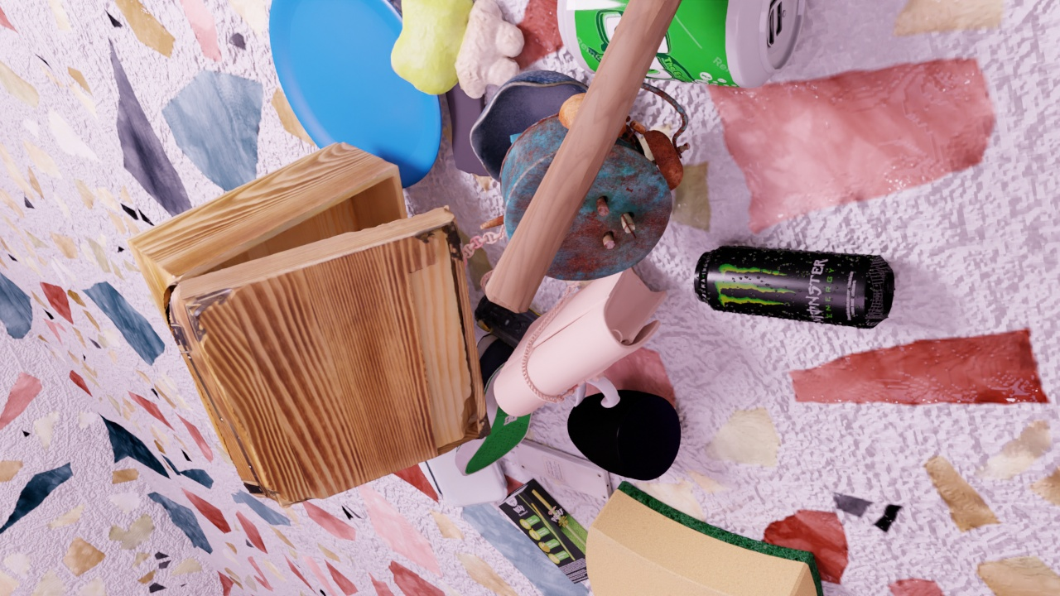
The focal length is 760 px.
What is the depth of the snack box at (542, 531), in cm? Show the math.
Edge pixels: (506, 498), (587, 579)
Physical size across the view ≈ 15.3 cm
Apparent size = √((587 − 506)² + (579 − 498)²) = 115 px
Depth = focal length × physical size ÷ apparent size = 760 × 15.3 ÷ 115 = 101.1 cm
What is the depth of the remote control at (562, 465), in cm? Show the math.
Edge pixels: (513, 450), (612, 488)
Physical size across the view ≈ 12.9 cm
Apparent size = √((612 − 513)² + (488 − 450)²) = 106 px
Depth = focal length × physical size ÷ apparent size = 760 × 12.9 ÷ 106 = 92.5 cm
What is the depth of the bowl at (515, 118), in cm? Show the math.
Edge pixels: (487, 173), (580, 81)
Physical size across the view ≈ 10.5 cm
Apparent size = √((580 − 487)² + (173 − 81)²) = 131 px
Depth = focal length × physical size ÷ apparent size = 760 × 10.5 ÷ 131 = 60.9 cm
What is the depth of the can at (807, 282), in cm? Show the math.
Edge pixels: (694, 279), (893, 293)
Physical size across the view ≈ 15.0 cm
Apparent size = √((893 − 694)² + (293 − 279)²) = 199 px
Depth = focal length × physical size ÷ apparent size = 760 × 15.0 ÷ 199 = 57.3 cm
